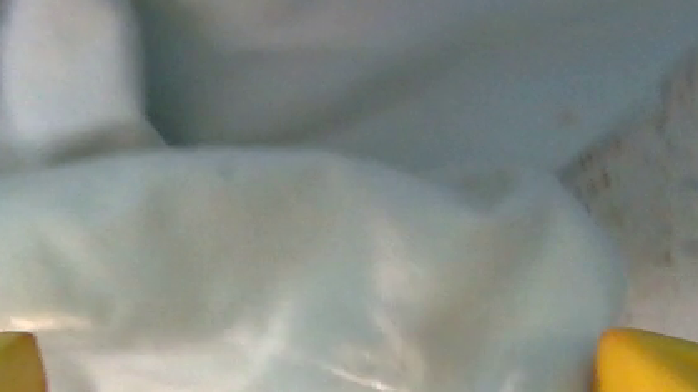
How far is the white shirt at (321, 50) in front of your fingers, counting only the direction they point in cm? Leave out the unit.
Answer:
7.5
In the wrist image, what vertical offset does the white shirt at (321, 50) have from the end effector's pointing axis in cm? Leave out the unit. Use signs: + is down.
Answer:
-2.0
